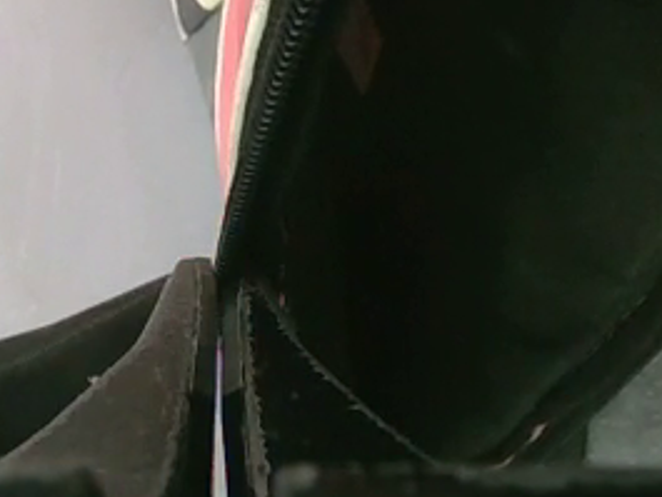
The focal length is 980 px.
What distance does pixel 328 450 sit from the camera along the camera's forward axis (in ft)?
0.260

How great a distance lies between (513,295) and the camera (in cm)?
21.6

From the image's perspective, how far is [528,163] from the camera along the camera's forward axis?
0.196 m

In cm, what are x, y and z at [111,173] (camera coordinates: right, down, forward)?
(-16.4, -5.6, 71.8)

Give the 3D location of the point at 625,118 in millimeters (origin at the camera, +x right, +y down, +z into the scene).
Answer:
(54, -24, 184)

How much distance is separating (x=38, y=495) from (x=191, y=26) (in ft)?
1.925

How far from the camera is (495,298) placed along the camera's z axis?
8.52 inches

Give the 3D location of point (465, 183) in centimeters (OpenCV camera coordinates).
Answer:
(2.7, -1.3, 19.7)

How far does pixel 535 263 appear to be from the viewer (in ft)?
0.691

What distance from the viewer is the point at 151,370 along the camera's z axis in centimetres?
9.7

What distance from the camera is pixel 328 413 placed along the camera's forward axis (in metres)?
0.088

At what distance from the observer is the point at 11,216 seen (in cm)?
70.1

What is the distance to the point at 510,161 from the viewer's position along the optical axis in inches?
7.71
